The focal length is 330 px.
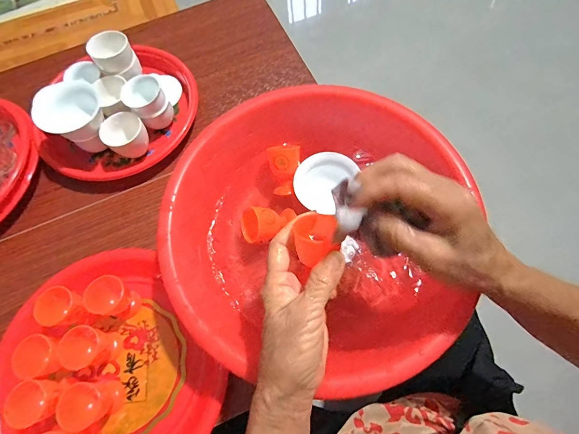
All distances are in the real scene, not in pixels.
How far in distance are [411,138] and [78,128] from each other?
1.381 ft

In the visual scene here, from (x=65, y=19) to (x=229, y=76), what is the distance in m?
0.410

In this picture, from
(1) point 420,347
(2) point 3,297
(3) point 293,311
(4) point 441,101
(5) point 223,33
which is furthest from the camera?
(4) point 441,101

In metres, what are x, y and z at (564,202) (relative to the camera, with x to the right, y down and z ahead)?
(1.052, -0.056, 1.255)

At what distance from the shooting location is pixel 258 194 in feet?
1.455

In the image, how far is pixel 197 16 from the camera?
58.7 cm

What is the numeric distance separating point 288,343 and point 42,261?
1.316 ft

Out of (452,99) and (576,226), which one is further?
(452,99)

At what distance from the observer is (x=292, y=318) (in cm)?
24.0

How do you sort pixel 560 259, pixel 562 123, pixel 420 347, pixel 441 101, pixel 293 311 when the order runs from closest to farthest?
pixel 293 311 → pixel 420 347 → pixel 562 123 → pixel 560 259 → pixel 441 101

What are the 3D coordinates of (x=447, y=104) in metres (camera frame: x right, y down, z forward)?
(0.753, -0.534, 1.564)

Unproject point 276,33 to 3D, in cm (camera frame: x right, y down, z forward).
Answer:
(-2.3, -31.6, 56.4)

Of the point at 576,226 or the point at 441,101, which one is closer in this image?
the point at 576,226

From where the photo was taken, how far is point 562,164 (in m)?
1.214

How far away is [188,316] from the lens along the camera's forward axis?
0.302 meters

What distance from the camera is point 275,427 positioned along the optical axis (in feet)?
0.766

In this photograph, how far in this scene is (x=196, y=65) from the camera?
1.771 ft

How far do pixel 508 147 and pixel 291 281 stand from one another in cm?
160.5

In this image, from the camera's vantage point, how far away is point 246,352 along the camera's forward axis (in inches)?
11.63

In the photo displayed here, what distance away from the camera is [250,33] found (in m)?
0.568

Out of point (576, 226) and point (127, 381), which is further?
point (576, 226)

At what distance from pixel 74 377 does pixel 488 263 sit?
435 millimetres
